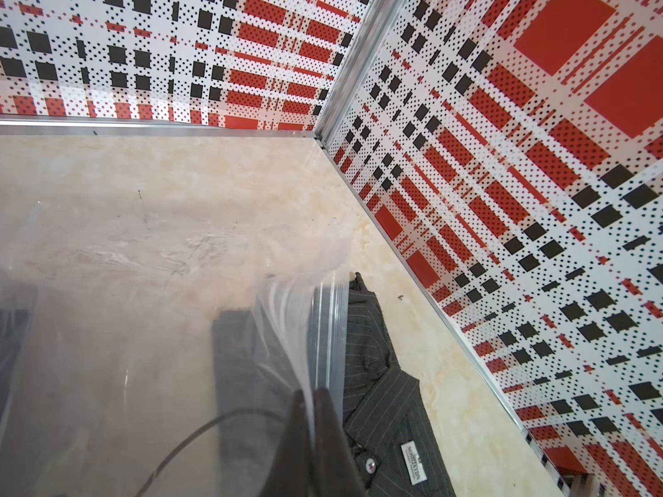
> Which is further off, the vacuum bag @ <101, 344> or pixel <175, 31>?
Farther: pixel <175, 31>
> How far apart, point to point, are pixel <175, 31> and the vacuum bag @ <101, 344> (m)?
Best guess: 0.395 meters.
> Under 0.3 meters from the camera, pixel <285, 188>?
no
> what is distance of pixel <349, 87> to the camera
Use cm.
Close to 58.5 centimeters.
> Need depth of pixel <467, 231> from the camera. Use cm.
Roughly 50.4 centimeters.
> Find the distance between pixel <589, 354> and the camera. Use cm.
I'd estimate 42.5 centimeters.
